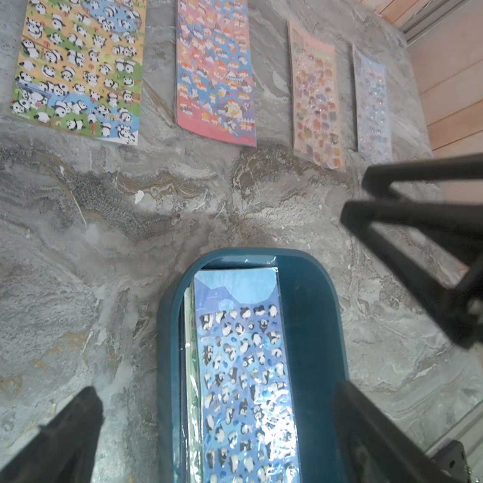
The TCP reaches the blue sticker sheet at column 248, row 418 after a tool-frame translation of 2.5 cm to the right, 14.0 cm down and 8.1 cm forward.
